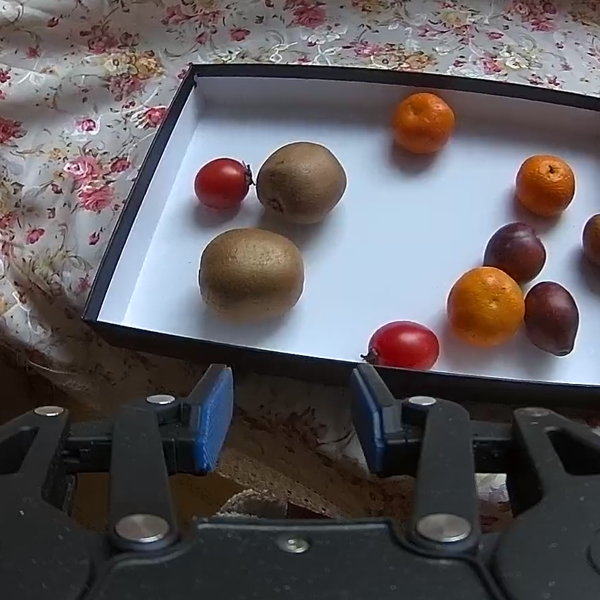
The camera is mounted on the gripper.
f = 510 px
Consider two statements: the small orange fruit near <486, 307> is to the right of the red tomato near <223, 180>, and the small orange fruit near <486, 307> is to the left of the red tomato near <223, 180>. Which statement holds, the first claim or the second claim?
The first claim.
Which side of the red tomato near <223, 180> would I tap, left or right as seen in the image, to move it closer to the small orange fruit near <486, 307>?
Left.
